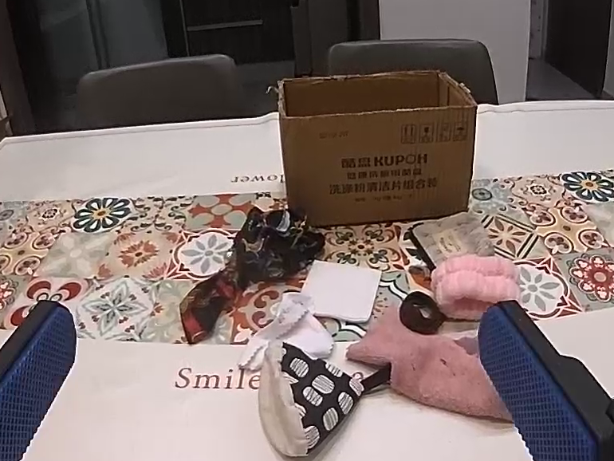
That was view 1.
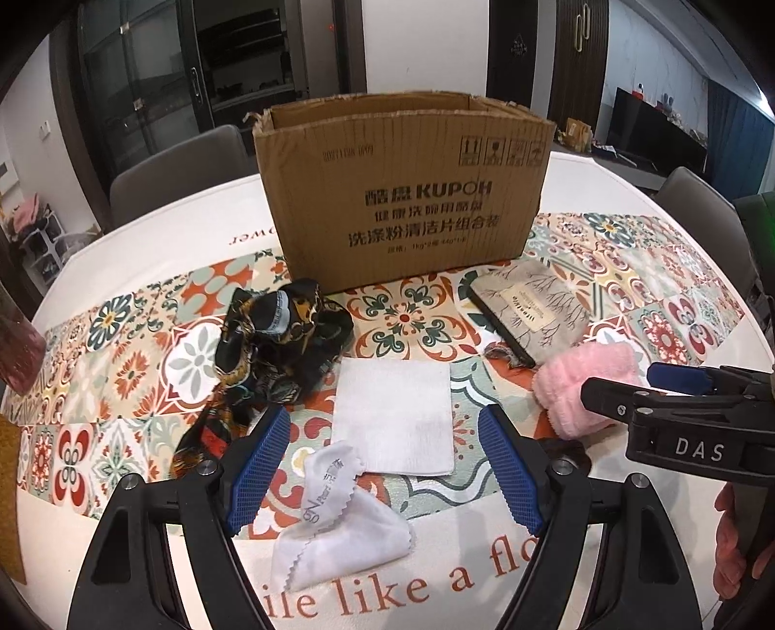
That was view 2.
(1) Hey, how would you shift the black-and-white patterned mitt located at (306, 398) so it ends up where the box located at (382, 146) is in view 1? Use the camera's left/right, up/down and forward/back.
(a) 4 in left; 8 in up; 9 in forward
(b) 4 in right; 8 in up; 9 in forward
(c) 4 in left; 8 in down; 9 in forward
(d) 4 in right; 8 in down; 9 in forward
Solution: (b)
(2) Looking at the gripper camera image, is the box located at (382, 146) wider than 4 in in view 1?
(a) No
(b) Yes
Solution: (b)
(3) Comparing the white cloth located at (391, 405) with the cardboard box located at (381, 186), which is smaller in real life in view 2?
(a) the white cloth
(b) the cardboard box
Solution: (a)
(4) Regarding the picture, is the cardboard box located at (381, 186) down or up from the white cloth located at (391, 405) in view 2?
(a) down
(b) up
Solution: (b)
